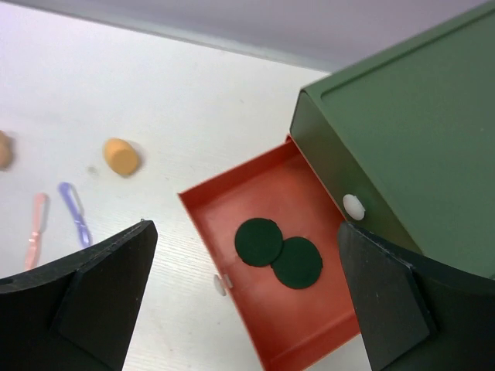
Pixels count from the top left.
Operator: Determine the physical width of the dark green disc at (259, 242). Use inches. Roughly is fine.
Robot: That'd be about 2 in.
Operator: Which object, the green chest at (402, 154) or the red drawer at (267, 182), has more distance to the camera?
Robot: the red drawer
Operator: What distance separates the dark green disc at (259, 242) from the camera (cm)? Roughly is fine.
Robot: About 33 cm.
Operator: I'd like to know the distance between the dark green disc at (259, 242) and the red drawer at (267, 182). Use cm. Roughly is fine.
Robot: The distance is about 7 cm.
